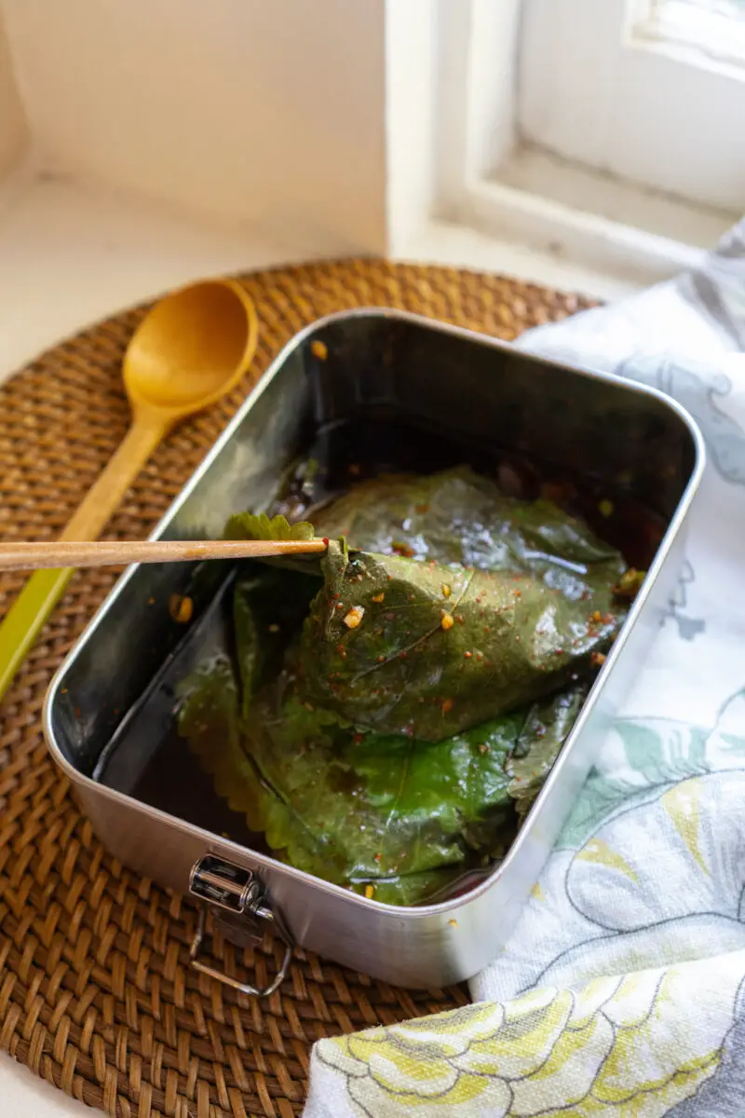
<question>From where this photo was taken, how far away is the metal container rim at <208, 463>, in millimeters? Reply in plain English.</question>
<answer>Measured from the camera, the metal container rim at <208, 463> is 458 mm away.</answer>
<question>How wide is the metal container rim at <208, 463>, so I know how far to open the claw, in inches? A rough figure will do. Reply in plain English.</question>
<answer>From the image, the width of the metal container rim at <208, 463> is estimated at 4 in.</answer>
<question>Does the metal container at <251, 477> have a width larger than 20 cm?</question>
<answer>no</answer>
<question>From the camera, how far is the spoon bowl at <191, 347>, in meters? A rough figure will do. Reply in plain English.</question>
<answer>The spoon bowl at <191, 347> lies at roughly 0.52 m from the camera.</answer>
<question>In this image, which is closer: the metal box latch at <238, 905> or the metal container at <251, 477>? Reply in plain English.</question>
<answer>Out of the metal box latch at <238, 905> and the metal container at <251, 477>, closest to the camera is the metal box latch.</answer>
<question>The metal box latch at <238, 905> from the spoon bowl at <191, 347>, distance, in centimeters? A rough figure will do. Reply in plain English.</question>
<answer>A string stretched from the metal box latch at <238, 905> to the spoon bowl at <191, 347> would measure 17 cm.</answer>
